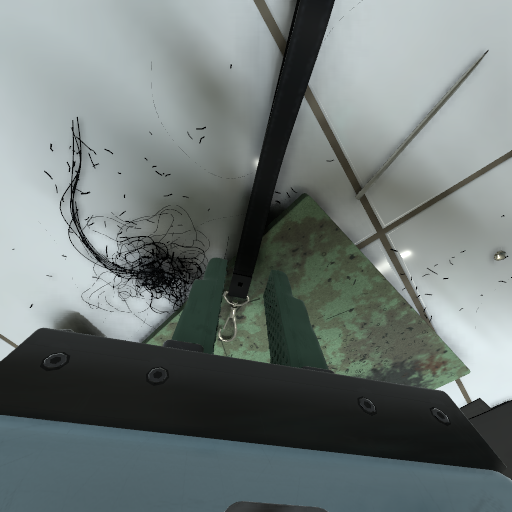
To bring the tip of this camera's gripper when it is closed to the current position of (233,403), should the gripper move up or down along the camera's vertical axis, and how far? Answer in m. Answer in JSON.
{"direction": "down", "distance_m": 0.018}

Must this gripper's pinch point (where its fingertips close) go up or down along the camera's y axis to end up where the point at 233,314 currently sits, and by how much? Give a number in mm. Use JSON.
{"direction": "down", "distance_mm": 30}

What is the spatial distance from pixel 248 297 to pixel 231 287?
1.5 centimetres

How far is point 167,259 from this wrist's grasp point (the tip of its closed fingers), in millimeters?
63

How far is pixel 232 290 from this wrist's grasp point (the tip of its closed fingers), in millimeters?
25

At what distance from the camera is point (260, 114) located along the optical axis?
0.474 ft

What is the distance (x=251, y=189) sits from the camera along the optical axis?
0.16m

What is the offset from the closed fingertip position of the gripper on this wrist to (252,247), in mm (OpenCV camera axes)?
(4, -19, 10)

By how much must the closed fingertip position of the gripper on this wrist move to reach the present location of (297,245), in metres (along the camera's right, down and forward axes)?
(0.034, -0.021, 0.014)

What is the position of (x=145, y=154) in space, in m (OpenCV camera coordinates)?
(-0.069, -0.063, 0.151)

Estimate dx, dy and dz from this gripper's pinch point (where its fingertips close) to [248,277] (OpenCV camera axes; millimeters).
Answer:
(1, 1, 17)

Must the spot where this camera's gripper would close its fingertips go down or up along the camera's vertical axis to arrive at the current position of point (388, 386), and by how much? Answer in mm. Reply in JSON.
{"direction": "down", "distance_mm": 22}

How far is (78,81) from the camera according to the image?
0.14 m

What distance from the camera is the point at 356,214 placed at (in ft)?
0.56

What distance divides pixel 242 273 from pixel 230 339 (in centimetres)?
6.0

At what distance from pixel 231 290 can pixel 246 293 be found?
0.036 ft

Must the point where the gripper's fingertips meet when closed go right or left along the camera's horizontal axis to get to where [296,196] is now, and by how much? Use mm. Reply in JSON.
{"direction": "right", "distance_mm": 34}

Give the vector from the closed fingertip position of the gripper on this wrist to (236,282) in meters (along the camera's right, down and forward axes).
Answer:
(-0.007, 0.005, 0.018)

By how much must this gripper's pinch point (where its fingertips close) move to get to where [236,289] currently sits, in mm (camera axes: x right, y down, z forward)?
(-8, 10, 20)

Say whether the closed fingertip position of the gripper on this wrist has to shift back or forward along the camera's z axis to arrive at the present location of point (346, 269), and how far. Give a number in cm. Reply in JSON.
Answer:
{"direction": "forward", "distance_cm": 2.3}
